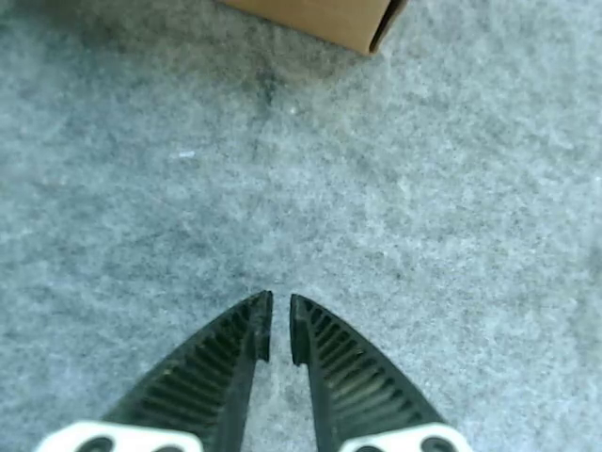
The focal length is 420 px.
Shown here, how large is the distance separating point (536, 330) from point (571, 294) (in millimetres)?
18

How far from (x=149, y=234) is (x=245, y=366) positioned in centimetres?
5.8

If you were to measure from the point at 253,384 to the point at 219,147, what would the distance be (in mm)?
75

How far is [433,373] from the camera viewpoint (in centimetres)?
13.7

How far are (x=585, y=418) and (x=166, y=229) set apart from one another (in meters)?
0.150

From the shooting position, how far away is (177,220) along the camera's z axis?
0.437 feet

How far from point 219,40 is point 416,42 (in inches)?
2.63

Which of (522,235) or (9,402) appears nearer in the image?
(9,402)

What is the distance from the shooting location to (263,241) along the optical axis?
13.5 centimetres

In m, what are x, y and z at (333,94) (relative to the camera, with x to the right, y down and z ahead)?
(0.007, -0.044, 0.142)

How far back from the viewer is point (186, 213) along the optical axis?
13.4 cm

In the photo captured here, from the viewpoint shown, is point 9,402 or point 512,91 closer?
point 9,402

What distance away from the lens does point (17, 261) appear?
0.127 metres

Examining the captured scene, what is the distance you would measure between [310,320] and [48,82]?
11.1 centimetres

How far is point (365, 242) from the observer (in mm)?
138

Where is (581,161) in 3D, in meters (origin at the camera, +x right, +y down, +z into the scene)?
(0.094, -0.023, 0.148)

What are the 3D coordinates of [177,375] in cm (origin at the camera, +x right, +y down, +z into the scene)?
(-2.8, 3.1, 8.8)

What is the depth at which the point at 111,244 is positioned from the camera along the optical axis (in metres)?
0.130

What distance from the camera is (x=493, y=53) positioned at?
0.149 meters

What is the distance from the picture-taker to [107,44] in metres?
0.137
